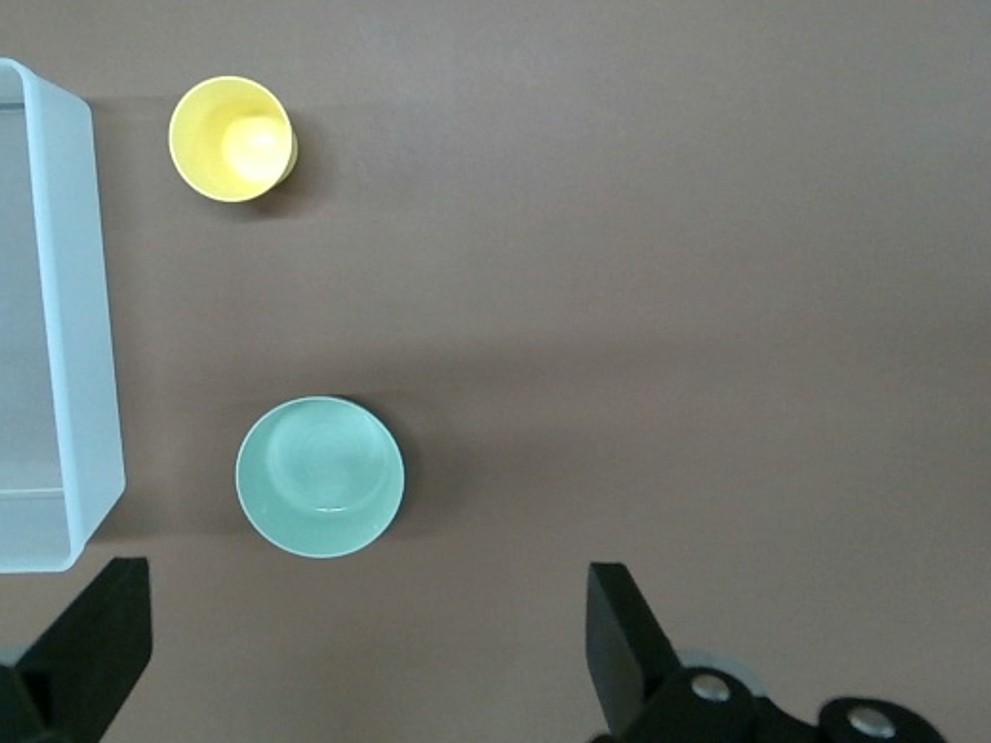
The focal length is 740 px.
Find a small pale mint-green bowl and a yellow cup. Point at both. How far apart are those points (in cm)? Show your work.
Small pale mint-green bowl: at (319, 465), depth ≈ 57.0 cm
Yellow cup: at (233, 143), depth ≈ 52.4 cm
Gap across the image ≈ 24.6 cm
Depth gap = 57.0 - 52.4 = 4.6 cm
Straight-line distance = √(gap across the image² + depth gap²) = √(24.6² + 4.6²) = 25.0 cm
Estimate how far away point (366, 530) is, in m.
0.542
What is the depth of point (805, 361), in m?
0.558
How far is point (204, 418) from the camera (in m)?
0.569
